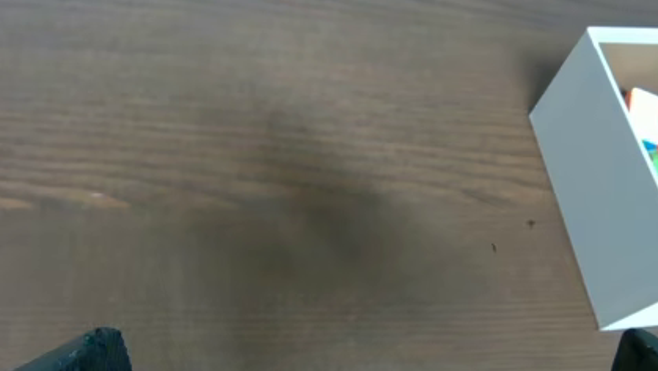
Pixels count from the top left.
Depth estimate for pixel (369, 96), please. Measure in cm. roughly 42.2 cm
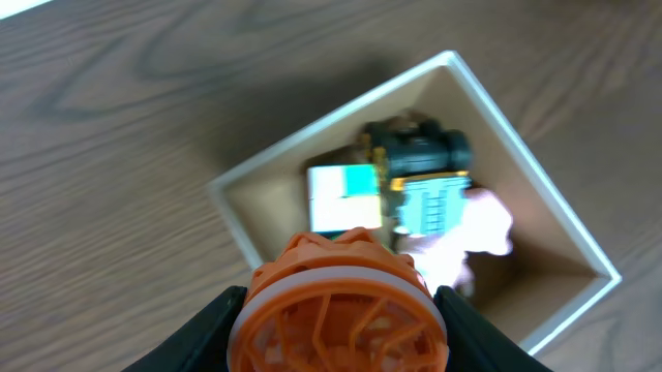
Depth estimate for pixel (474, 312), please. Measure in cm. roughly 7.8 cm
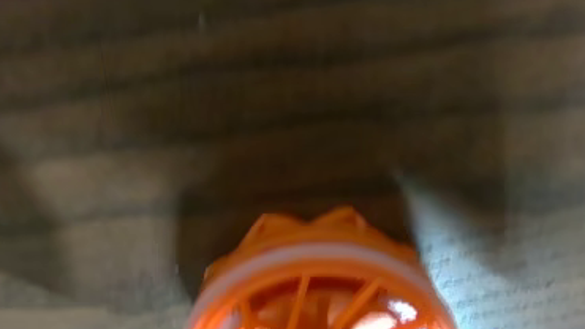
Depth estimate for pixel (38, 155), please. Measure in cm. roughly 10.3 cm
